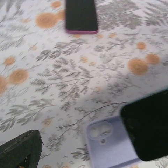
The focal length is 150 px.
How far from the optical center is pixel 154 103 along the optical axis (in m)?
0.150

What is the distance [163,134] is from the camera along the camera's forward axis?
0.148 meters

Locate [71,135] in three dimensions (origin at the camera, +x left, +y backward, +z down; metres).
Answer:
(0.019, -0.237, 0.079)

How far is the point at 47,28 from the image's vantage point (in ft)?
1.096

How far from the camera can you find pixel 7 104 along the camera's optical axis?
263mm

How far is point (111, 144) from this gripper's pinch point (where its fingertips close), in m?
0.147

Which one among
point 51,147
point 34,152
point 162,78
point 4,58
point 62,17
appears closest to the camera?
point 34,152

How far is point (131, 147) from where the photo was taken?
22.3cm

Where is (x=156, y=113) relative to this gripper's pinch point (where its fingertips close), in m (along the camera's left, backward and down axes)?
(-0.058, -0.056, -0.003)

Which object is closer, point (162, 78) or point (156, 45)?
point (162, 78)

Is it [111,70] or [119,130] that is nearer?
[119,130]

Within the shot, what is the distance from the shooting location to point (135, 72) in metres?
0.283

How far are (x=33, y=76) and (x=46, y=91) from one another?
39 millimetres

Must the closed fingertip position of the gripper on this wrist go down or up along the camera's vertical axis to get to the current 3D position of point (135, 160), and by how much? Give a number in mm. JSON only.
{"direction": "down", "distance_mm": 79}

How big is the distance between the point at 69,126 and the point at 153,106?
139mm

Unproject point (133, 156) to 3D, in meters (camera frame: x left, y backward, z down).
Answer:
(-0.075, -0.217, 0.110)

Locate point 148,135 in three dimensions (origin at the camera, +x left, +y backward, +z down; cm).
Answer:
(-6.9, -15.4, 5.5)

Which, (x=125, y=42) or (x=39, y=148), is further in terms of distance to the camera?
(x=125, y=42)

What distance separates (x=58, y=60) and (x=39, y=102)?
0.085 metres

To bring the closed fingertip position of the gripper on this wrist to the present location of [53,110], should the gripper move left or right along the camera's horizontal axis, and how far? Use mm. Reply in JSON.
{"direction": "left", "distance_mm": 66}

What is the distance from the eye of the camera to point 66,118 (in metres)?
0.249

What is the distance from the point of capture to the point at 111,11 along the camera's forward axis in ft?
1.179

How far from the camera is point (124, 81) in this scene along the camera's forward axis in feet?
0.902

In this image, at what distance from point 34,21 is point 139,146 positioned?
321 millimetres

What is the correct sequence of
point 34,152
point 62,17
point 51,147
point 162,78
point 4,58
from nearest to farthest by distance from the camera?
1. point 34,152
2. point 51,147
3. point 162,78
4. point 4,58
5. point 62,17

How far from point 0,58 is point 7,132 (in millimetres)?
138

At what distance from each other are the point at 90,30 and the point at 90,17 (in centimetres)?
3.9
